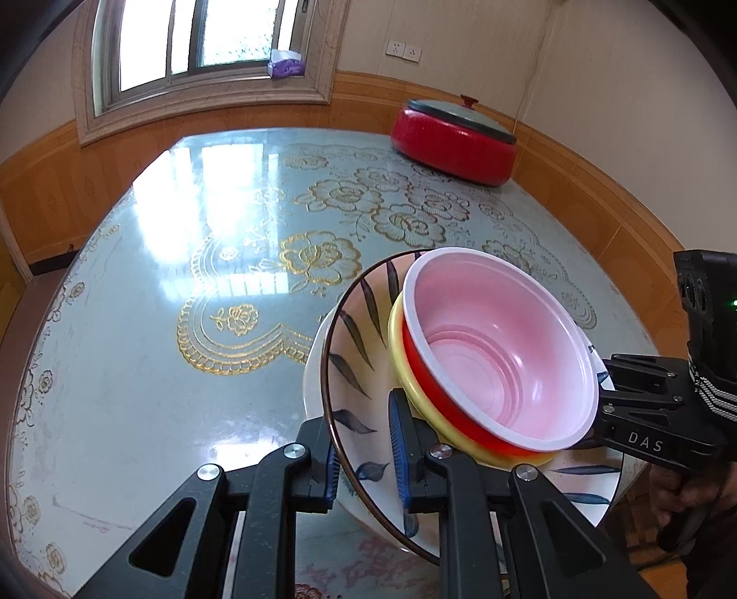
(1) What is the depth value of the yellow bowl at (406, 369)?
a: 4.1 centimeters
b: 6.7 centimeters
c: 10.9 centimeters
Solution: c
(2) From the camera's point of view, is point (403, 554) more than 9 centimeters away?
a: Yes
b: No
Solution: a
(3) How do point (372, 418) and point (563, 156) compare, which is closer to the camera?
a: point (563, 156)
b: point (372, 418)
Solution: b
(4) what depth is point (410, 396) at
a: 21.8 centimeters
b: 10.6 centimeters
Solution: b
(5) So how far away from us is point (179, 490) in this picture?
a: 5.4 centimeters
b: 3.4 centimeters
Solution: a
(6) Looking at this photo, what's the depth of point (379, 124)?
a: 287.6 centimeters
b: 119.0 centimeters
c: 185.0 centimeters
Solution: b
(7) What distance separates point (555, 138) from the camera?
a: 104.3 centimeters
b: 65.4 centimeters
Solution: a
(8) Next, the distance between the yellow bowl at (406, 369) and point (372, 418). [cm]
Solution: 2.6 centimeters
